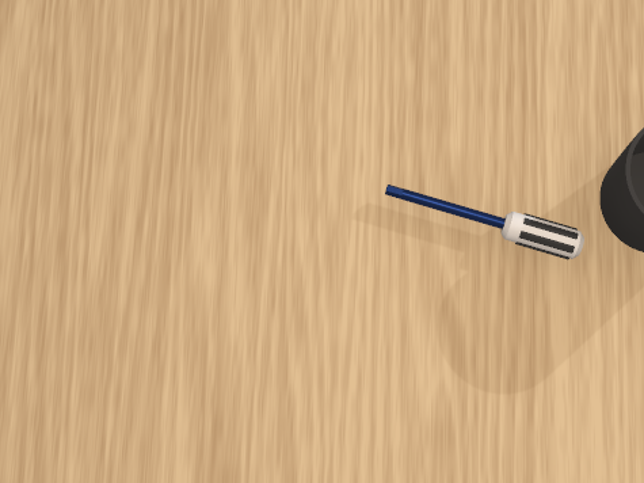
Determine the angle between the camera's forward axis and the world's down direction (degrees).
12
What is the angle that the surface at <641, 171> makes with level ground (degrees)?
0
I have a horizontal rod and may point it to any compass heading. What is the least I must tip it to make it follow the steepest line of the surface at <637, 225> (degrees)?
88
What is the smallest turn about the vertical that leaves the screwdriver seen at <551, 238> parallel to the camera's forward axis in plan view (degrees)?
75
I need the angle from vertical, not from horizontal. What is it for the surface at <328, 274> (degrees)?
90
